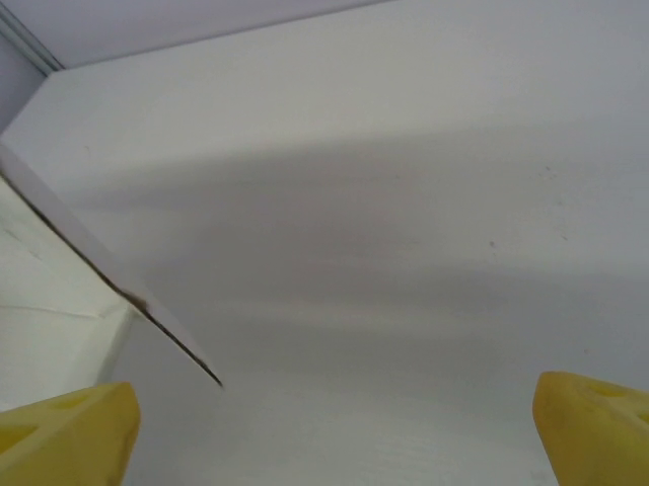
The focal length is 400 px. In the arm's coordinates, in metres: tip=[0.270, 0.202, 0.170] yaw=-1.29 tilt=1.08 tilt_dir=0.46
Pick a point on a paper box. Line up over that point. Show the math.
Paper box: pixel (60, 295)
Going straight down, the gripper lands at: (423, 456)
Gap right in the picture ≈ -0.321 m
Gap up in the picture ≈ 0.147 m
Picture right, in the arm's axes = (cos(yaw), sin(yaw)) = (cos(-1.29), sin(-1.29)) = (0.277, -0.961)
Picture up, in the arm's axes = (-sin(yaw), cos(yaw)) = (0.961, 0.277)
Move = gap right · picture right + gap up · picture up = -0.321 · (0.277, -0.961) + 0.147 · (0.961, 0.277) = (0.052, 0.349) m
Goal = tip + move = (0.270, 0.202) + (0.052, 0.349) = (0.322, 0.551) m
Length of the move = √(0.052² + 0.349²) = 0.353 m
Lined up already (within 0.02 m)? 0.353 ≥ 0.02, so no
